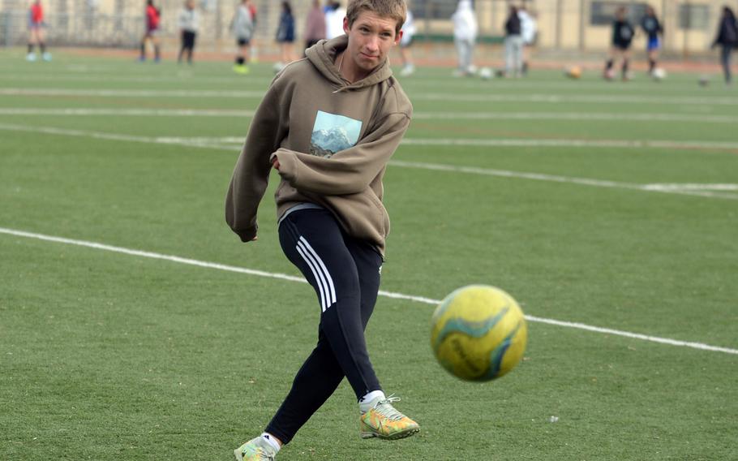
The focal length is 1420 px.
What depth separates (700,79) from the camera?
143 ft

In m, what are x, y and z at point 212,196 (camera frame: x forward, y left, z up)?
(13.58, 1.50, 0.32)

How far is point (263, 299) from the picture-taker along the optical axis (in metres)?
9.07

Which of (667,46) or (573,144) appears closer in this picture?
(573,144)

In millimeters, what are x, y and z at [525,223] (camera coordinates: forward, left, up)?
(12734, -1411, 62)

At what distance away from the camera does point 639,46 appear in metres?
70.5

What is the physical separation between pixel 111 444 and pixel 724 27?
38750mm

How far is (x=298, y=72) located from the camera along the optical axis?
5738mm

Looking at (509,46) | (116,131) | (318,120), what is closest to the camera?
(318,120)

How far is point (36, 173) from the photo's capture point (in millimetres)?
14617

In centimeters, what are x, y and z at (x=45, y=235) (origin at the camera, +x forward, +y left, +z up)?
(1101, 252, -4)

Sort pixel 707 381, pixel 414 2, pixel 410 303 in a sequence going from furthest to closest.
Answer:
pixel 414 2 > pixel 410 303 > pixel 707 381

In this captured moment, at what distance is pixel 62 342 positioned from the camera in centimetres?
758

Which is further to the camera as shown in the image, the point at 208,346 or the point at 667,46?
the point at 667,46

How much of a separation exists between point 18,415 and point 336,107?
1.98 meters

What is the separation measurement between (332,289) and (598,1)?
218ft

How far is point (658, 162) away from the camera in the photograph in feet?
60.3

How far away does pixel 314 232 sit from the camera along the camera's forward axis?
5539 millimetres

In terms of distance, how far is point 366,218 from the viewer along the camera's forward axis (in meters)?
5.66

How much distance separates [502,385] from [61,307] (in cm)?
286

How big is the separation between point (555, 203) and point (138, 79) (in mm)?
21808

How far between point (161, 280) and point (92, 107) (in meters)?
14.7
